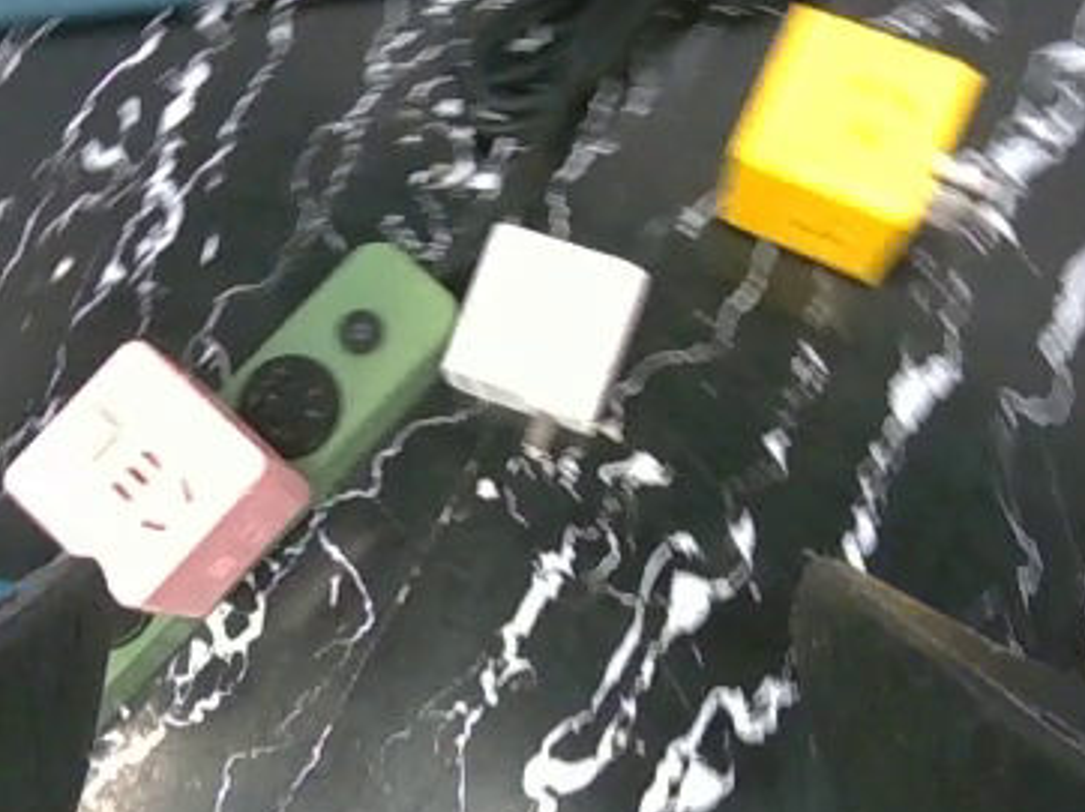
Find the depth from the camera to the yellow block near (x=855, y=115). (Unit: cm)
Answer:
approximately 37.2 cm
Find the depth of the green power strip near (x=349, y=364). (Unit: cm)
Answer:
approximately 40.6 cm
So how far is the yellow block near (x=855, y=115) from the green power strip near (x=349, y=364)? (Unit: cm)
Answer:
approximately 18.4 cm
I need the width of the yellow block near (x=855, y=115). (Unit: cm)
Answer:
approximately 6.5 cm
